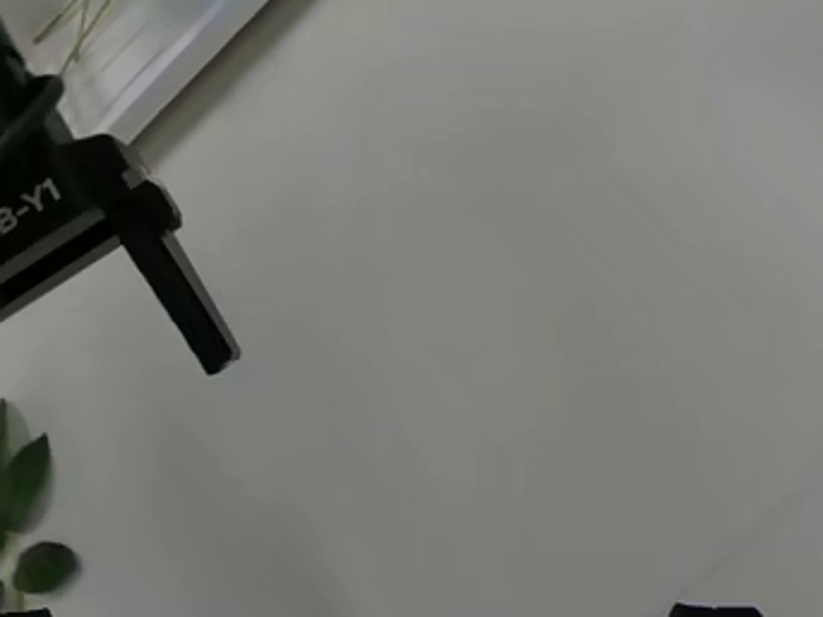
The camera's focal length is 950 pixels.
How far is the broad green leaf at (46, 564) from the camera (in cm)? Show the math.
Actual span ≈ 2.6 cm
Opposite edges: (46, 543), (46, 594)
Span in the image = 594 - 543 = 51 px
Distance from the camera = focal length · actual span / span in the image = 950 · 2.6 / 51 = 48.4 cm
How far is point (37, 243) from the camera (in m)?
0.289
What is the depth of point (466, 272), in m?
0.438
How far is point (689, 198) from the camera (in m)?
0.388
